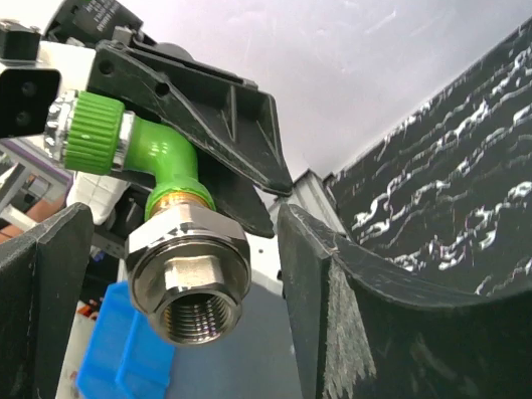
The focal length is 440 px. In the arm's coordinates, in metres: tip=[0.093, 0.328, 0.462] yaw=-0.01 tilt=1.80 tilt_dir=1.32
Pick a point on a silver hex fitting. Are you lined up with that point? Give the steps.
Silver hex fitting: pixel (187, 260)
Spot straight below the gripper: (181, 213)
Gap right in the picture ≈ 0.002 m
Gap up in the picture ≈ -0.024 m
Picture right, in the arm's axes = (cos(yaw), sin(yaw)) = (cos(-0.01), sin(-0.01)) = (1.000, -0.010)
Picture up, in the arm's axes = (-sin(yaw), cos(yaw)) = (0.010, 1.000)
Move = gap right × picture right + gap up × picture up = 0.002 × (1.000, -0.010) + (-0.024) × (0.010, 1.000) = (0.002, -0.024) m
New position = tip + move = (0.093, 0.328) + (0.002, -0.024) = (0.095, 0.304) m
Distance to move = √(0.002² + (-0.024)²) = 0.024 m
Lined up (within 0.02 m)? 0.024 ≥ 0.02, so no
